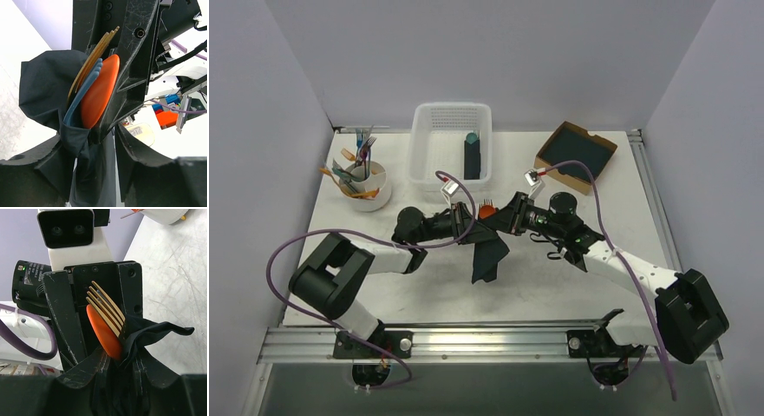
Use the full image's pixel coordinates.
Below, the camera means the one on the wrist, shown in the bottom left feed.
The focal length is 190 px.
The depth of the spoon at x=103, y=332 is 11.1 cm.
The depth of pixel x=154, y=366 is 8.6 cm.
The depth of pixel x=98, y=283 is 17.0 cm.
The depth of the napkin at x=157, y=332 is 11.4 cm.
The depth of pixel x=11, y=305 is 33.1 cm.
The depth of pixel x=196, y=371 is 31.5 cm.
